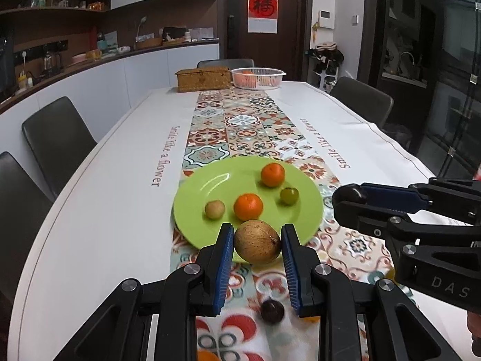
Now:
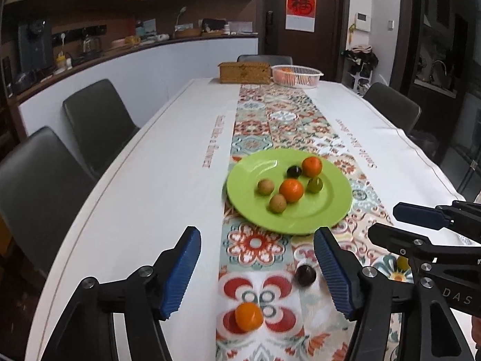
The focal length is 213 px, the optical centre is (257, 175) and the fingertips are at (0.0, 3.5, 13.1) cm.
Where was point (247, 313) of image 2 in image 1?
out of view
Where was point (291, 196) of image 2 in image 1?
[248, 213]
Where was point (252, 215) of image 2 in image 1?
[201, 244]
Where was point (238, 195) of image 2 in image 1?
[185, 220]
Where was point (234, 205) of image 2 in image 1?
[182, 232]
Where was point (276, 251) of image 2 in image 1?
[234, 284]
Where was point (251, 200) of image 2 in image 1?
[201, 225]
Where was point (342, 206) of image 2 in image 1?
[311, 219]
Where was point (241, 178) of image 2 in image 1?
[188, 199]
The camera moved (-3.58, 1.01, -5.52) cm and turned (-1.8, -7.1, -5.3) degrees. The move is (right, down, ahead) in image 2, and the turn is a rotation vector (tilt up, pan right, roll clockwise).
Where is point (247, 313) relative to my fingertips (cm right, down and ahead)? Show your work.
In image 1: out of view, so can't triangulate
Depth by eye ≈ 18.7 cm
Right of the camera ≈ -1.0 cm
Down from the camera ≈ 14.3 cm
From the fingertips = (right, down, depth) - fingertips = (-1.0, 14.3, 18.7) - (0.0, 3.5, 13.1) = (-1.0, 10.8, 5.6) cm
If I closed now, would that point be between the fingertips? no
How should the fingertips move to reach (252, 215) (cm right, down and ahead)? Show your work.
In image 1: (201, 244)
Lens distortion: too large to triangulate
Depth by eye ≈ 30.8 cm
Right of the camera = (x - centre x) × depth / focal length = (252 - 257) × 30.8 / 213 = -0.7 cm
Down from the camera = (y - centre y) × depth / focal length = (215 - 175) × 30.8 / 213 = 5.8 cm
From the fingertips = (right, down, depth) - fingertips = (-0.7, 5.8, 30.8) - (0.0, 3.5, 13.1) = (-0.7, 2.3, 17.7) cm
If I closed now, would that point be between the fingertips? no
